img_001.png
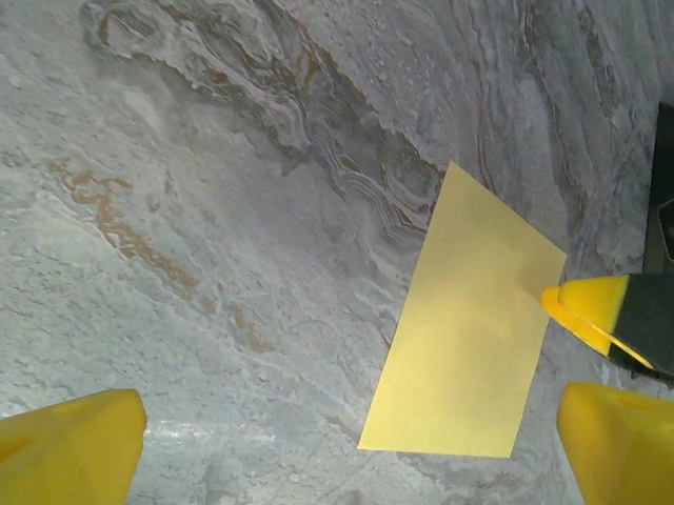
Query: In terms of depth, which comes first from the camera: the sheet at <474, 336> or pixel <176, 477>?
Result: pixel <176, 477>
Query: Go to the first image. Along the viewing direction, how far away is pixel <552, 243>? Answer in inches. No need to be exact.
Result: 15
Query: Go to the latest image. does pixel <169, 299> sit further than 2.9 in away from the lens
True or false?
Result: True.
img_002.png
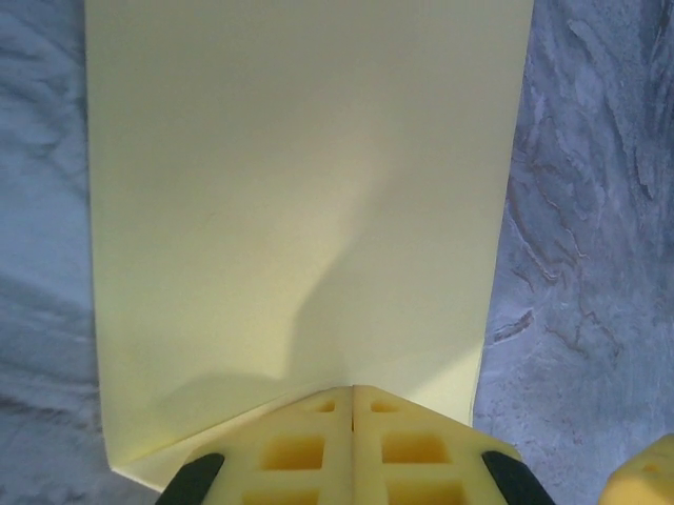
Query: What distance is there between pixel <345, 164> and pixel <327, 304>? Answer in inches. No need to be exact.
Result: 1
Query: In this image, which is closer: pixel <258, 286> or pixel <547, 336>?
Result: pixel <258, 286>
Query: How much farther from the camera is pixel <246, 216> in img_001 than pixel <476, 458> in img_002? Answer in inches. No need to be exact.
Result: 5
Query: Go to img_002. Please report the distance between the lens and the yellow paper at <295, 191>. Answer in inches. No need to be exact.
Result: 3
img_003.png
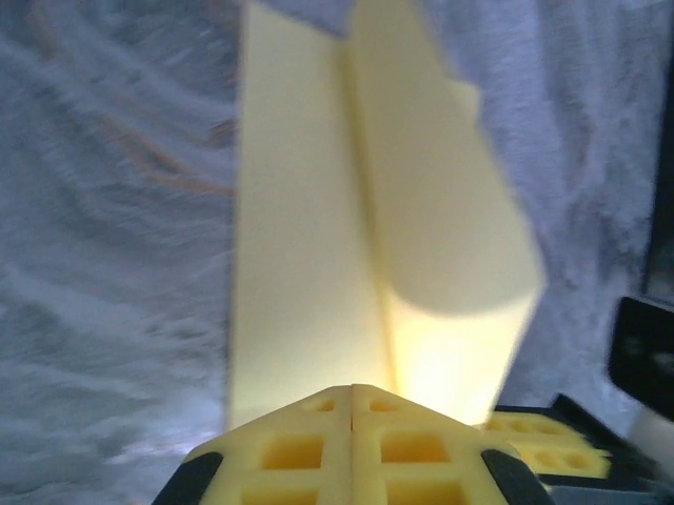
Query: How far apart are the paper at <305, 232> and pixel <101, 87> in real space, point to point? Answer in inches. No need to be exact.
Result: 2
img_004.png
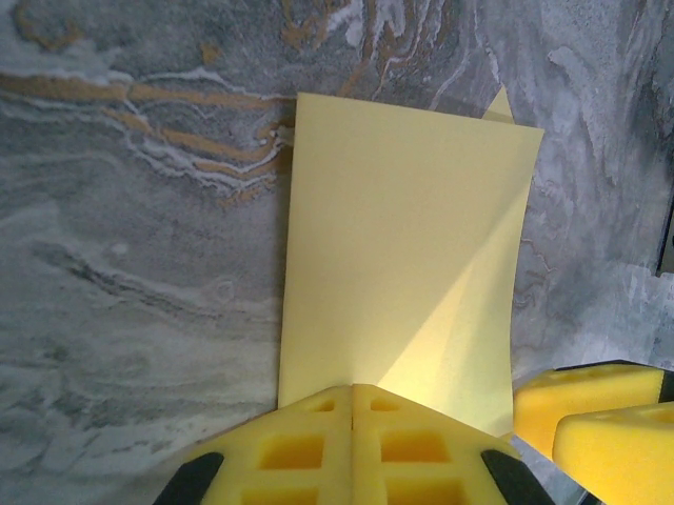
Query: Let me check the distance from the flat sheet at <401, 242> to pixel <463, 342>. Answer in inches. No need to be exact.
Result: 2
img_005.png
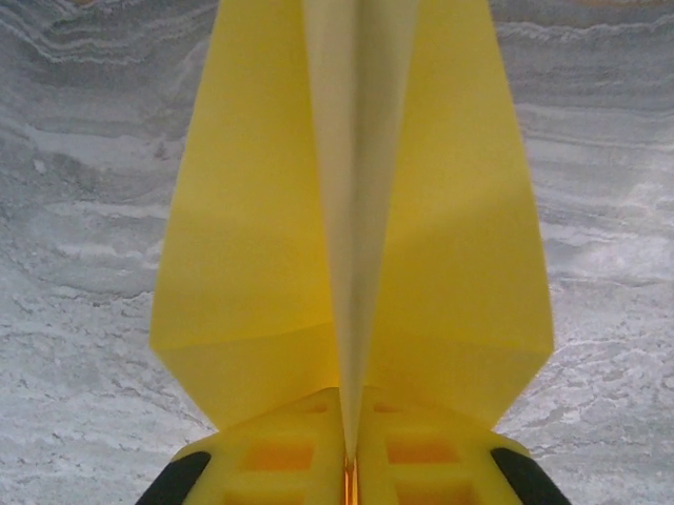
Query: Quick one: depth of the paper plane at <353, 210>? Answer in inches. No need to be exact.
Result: 4
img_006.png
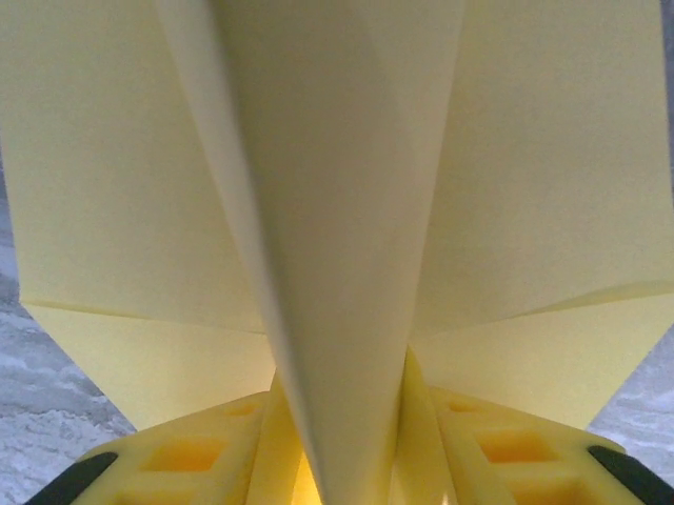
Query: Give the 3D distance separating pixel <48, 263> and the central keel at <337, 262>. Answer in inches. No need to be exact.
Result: 2
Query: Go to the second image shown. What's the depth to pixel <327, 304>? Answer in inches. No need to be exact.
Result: 3
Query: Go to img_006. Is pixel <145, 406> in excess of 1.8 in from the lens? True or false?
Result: True.
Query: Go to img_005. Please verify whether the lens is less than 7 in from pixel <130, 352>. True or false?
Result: True.
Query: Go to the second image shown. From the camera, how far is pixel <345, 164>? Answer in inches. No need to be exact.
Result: 3
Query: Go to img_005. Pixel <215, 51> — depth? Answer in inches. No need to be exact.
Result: 3
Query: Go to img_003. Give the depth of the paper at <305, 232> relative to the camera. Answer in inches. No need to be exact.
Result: 5
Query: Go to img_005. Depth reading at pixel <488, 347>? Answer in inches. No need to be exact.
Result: 4
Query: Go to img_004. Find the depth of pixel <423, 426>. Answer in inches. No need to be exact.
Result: 3
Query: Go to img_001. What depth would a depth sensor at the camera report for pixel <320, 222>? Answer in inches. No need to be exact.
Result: 9
